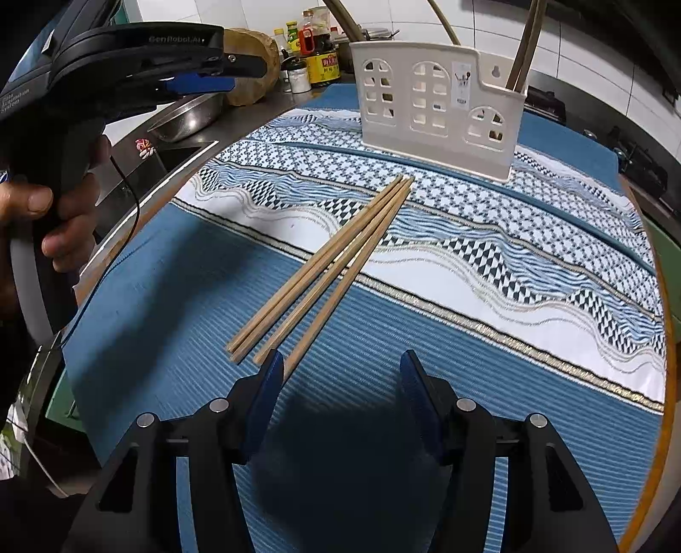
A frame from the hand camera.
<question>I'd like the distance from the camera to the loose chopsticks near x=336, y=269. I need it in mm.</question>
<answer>Roughly 200mm</answer>
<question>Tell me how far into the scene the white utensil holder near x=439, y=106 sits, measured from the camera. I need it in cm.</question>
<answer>Roughly 20.6cm</answer>
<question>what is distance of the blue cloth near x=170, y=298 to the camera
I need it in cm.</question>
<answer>Roughly 22.0cm</answer>
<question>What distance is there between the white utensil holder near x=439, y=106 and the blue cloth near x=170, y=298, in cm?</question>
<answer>Roughly 33.1cm</answer>
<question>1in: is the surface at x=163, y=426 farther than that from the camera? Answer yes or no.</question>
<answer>Yes</answer>
